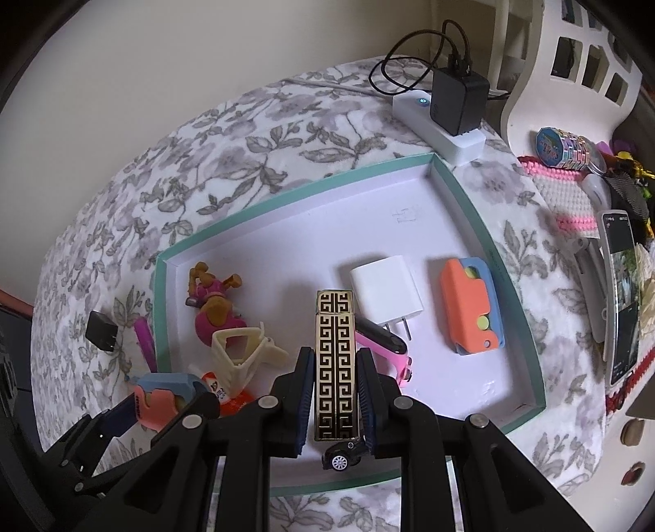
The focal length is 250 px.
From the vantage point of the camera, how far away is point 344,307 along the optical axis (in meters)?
0.14

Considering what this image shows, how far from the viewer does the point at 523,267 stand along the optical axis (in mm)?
178

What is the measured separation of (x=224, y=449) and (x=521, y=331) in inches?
7.58

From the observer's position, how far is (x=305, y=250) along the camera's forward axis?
0.711 ft

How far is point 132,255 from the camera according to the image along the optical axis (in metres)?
0.28

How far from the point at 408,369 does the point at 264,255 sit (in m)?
0.16

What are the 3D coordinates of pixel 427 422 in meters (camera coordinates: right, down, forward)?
(0.029, 0.040, 0.065)

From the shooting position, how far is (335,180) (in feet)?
0.67

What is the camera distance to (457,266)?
0.17 meters

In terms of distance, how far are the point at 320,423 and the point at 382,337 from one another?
0.07 meters

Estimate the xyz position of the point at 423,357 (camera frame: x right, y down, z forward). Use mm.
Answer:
(68, 51, 174)

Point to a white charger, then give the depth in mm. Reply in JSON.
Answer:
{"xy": [389, 291], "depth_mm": 166}

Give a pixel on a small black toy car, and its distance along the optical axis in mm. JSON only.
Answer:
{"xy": [342, 454], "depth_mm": 135}

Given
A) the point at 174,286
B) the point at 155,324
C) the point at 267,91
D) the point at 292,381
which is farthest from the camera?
the point at 267,91

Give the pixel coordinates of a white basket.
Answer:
(572, 68)

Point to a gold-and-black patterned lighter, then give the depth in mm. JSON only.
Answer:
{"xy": [335, 360], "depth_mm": 116}

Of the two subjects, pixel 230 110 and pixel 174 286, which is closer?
pixel 174 286

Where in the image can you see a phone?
(622, 295)

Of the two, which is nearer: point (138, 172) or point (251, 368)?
point (251, 368)

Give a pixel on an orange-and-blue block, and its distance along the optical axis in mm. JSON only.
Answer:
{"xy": [470, 302], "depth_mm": 159}

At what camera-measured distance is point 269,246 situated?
22.5 cm

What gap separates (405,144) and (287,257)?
0.592 ft

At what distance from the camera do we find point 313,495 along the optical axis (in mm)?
155
